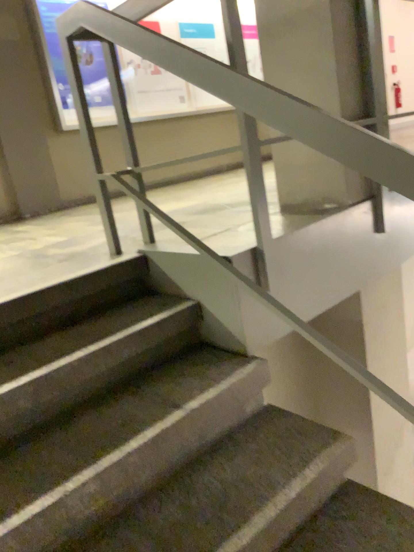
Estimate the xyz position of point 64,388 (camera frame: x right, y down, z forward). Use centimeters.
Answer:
(-40, 34, 133)

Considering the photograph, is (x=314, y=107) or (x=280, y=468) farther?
(x=280, y=468)

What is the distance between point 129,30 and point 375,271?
1.35 meters

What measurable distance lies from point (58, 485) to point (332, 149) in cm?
98

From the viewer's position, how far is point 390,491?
2.36 m

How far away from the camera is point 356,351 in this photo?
2.11 metres

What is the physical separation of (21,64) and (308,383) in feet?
12.9

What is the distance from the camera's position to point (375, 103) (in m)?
1.87

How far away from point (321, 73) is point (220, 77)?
0.80 meters

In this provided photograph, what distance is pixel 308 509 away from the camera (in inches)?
46.6

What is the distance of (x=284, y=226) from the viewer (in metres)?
2.07

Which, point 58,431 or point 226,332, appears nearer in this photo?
point 58,431

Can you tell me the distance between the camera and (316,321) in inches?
81.1

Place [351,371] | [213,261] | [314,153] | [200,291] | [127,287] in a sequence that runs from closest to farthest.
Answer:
1. [351,371]
2. [213,261]
3. [200,291]
4. [127,287]
5. [314,153]

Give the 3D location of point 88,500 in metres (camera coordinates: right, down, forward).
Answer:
(-0.27, 0.53, 1.08)

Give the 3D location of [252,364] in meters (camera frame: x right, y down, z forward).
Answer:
(0.15, 0.31, 1.52)

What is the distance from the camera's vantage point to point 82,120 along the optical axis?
1792 mm

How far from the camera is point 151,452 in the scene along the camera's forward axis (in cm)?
119

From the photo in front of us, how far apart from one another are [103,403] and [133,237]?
48.5 inches

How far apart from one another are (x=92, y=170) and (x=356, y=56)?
114 cm

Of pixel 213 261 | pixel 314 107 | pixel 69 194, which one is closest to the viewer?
pixel 314 107

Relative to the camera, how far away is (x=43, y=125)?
4543mm

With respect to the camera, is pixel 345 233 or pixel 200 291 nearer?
pixel 200 291
